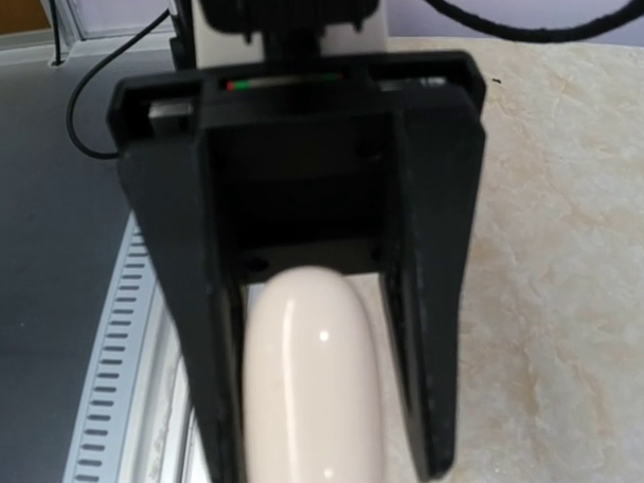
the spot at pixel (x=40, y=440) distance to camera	13 in
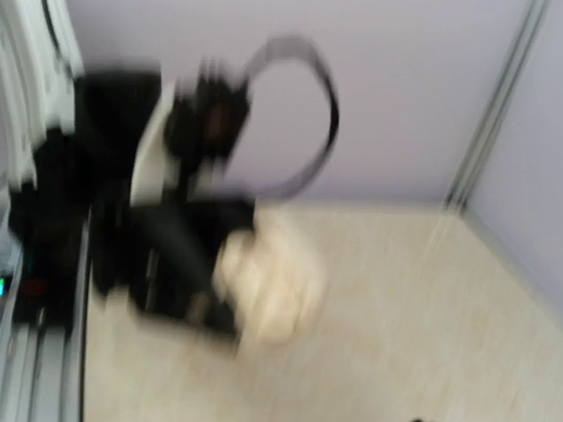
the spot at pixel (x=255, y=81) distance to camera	28 in
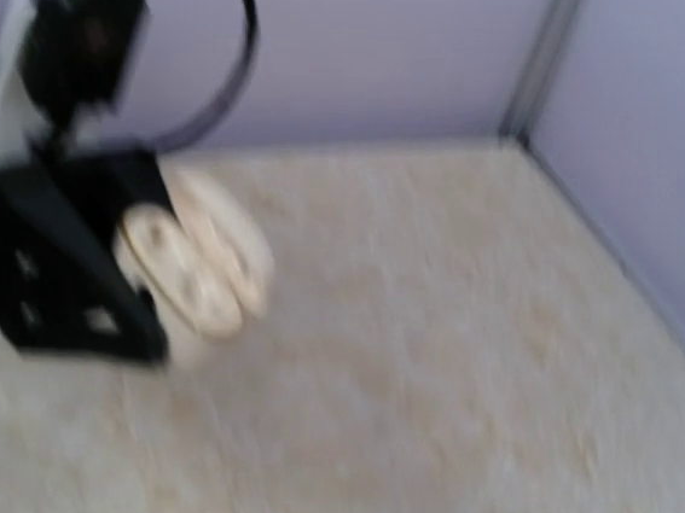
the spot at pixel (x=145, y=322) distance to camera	8 in
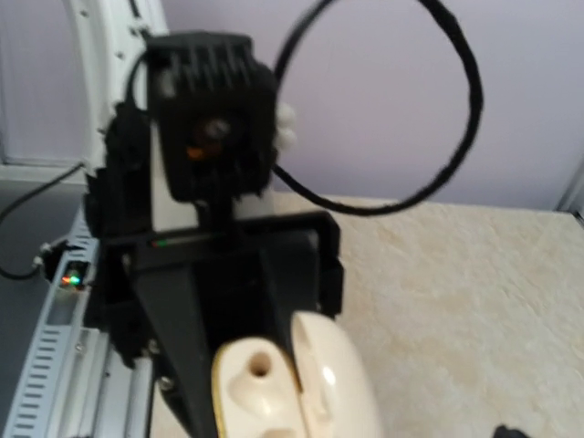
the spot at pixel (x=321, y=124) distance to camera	28 in
